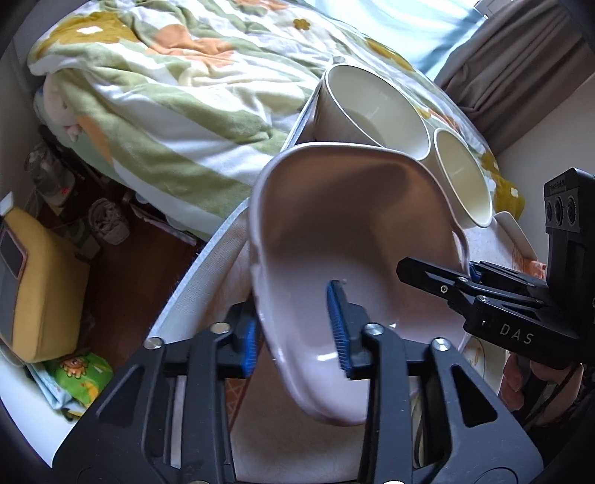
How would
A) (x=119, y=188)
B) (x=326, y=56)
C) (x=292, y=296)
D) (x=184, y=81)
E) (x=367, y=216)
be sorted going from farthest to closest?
(x=119, y=188) > (x=326, y=56) > (x=184, y=81) > (x=367, y=216) > (x=292, y=296)

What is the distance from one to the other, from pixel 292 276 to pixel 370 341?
0.275ft

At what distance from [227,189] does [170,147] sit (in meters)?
0.13

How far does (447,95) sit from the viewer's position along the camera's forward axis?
3.176ft

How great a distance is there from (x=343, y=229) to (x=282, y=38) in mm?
672

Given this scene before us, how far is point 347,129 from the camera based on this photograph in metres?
0.14

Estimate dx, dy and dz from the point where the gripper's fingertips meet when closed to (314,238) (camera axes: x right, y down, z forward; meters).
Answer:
(0.012, -0.029, 0.031)

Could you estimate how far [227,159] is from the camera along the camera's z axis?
383 millimetres

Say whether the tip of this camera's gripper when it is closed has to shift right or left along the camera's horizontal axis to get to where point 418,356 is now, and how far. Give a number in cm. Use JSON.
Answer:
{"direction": "right", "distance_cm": 4.3}

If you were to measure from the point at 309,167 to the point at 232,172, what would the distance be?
305 mm

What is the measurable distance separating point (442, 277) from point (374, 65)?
33.03 inches

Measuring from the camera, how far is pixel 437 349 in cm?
6.1

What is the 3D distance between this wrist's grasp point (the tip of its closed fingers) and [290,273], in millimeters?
20

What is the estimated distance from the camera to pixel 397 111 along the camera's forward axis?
0.656 feet

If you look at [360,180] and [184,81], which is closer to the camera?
[360,180]

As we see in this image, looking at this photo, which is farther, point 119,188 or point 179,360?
point 119,188

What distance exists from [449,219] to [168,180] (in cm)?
41.0

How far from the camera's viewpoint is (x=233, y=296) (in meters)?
0.13

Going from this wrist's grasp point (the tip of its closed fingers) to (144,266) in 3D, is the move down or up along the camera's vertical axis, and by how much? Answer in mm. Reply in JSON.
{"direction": "down", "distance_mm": 104}

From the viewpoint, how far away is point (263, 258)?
9.0cm

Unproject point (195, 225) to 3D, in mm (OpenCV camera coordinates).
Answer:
(-198, -8, 412)

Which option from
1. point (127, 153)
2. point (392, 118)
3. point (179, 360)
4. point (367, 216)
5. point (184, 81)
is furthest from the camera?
point (184, 81)

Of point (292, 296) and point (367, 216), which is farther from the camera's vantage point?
point (367, 216)

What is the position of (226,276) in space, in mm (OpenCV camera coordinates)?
(-42, 28, 130)

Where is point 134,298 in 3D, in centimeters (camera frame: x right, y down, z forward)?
(-60.2, 25.7, 66.1)

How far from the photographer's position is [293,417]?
0.12 metres

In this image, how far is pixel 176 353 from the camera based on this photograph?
64 millimetres
